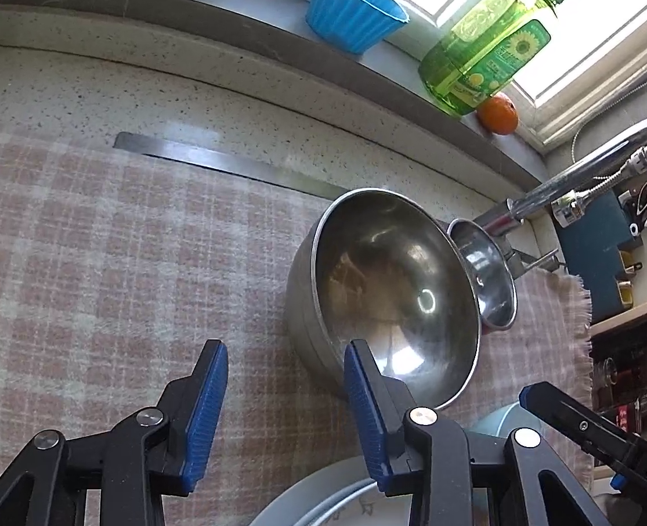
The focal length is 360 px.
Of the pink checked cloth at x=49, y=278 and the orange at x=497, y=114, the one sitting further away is the orange.
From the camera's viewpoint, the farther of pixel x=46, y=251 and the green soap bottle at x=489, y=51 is the green soap bottle at x=489, y=51.
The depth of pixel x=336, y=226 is 21 centimeters.
